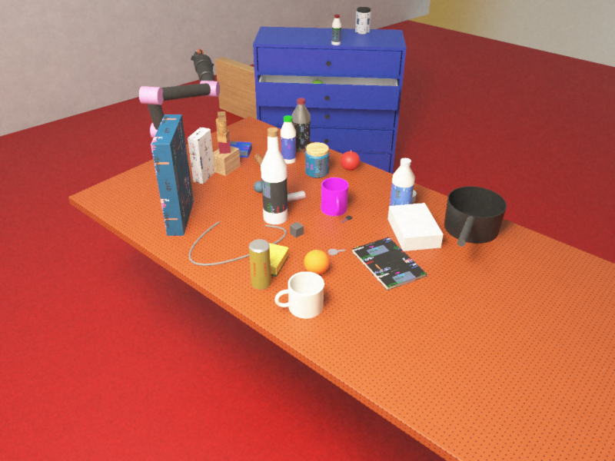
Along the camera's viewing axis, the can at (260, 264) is 144 centimetres out.
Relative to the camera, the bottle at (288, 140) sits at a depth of 199 centimetres.
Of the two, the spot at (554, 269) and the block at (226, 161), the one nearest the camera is the spot at (554, 269).
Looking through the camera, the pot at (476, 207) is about 178 centimetres away.
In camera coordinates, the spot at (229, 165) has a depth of 197 centimetres.
